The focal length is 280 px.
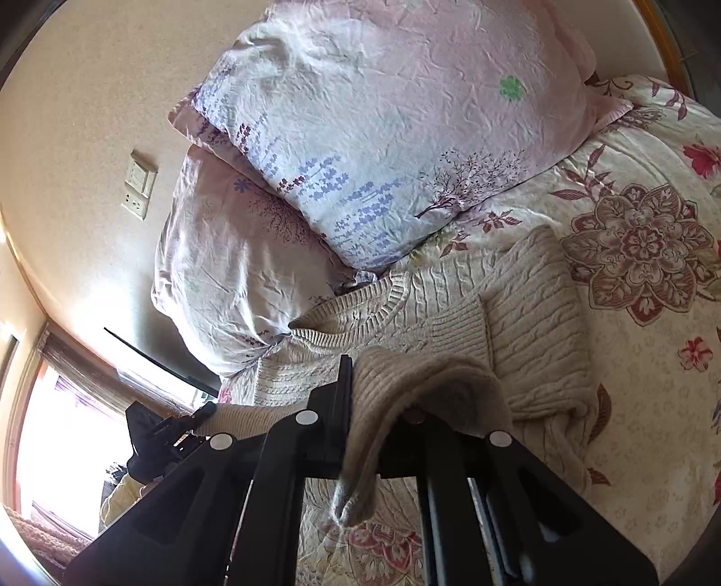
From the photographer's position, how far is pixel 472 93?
0.163 metres

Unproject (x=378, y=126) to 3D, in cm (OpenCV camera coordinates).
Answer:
(1.6, -14.3, 20.7)

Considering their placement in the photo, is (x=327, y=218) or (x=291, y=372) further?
(x=291, y=372)

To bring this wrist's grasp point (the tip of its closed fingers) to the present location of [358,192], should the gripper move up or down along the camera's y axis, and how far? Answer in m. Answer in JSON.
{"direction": "up", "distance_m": 0.139}

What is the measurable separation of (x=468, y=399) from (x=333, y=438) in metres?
0.053

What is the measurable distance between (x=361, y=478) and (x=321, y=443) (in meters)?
0.015

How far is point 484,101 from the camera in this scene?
166 mm

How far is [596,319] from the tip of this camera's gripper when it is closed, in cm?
15.9

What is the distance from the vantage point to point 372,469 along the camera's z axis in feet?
0.219

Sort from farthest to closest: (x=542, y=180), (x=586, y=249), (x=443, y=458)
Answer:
(x=542, y=180) → (x=586, y=249) → (x=443, y=458)

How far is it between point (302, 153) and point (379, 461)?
0.277 meters

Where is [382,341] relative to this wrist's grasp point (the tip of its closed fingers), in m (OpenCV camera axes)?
(0.024, 0.016, 0.170)

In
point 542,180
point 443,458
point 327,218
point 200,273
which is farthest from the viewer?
point 200,273

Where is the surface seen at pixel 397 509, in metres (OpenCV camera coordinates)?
(0.029, 0.166, 0.164)

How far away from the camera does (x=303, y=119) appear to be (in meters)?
0.229

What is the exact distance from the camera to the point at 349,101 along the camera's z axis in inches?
7.83

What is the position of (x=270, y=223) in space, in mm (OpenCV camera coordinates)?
(-117, -92, 344)

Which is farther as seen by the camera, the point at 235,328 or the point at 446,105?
the point at 235,328

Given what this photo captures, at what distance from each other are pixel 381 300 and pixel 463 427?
0.250 metres

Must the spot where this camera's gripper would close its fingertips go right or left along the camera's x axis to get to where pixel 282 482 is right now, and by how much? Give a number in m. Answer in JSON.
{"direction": "left", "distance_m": 0.019}

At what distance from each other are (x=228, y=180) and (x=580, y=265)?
1.331ft

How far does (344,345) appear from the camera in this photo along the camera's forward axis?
35.5 centimetres

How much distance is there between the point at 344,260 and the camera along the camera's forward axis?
37.2cm

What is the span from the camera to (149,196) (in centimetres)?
45.9

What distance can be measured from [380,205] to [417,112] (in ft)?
0.358

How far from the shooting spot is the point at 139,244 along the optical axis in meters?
0.575

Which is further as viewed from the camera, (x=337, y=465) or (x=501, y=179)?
(x=501, y=179)
